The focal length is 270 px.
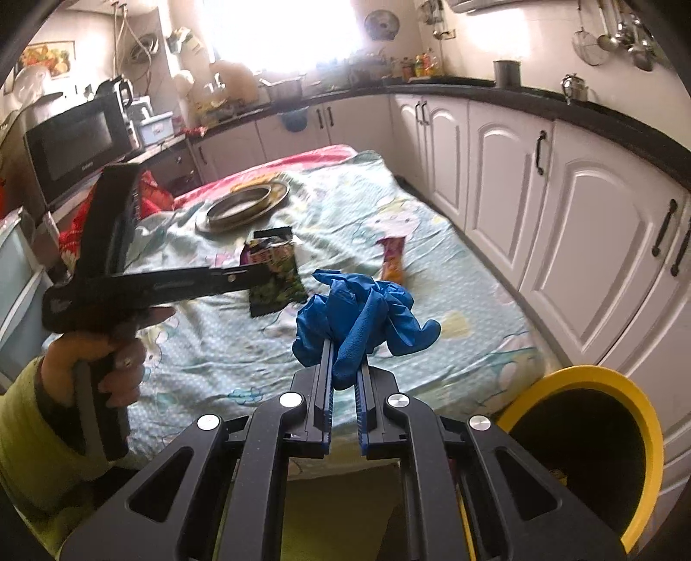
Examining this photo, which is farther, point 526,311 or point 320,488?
point 526,311

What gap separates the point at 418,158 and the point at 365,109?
0.477 metres

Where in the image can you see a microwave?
(78, 143)

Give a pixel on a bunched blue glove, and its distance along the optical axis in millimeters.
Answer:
(363, 315), 113 millimeters

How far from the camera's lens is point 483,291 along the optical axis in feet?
0.784

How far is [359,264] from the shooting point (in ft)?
0.973

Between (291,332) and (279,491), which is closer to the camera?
(279,491)

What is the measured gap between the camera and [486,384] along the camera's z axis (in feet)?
0.567

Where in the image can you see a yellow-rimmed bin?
(583, 371)

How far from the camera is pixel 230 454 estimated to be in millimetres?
61

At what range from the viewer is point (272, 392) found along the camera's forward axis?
197mm

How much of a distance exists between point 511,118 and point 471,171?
1.090ft

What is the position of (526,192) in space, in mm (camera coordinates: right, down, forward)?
(548, -272, 619)

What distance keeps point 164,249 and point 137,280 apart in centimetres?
40.8

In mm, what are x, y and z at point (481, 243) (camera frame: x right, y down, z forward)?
(570, -166, 980)

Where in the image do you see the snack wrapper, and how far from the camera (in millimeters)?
(277, 276), 219 millimeters

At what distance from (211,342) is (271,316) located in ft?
0.233

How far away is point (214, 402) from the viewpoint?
0.191m

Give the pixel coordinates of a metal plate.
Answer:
(246, 207)

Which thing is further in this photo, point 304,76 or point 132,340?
point 304,76

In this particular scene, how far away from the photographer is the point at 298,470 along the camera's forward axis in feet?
0.515

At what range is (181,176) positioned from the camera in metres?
1.341
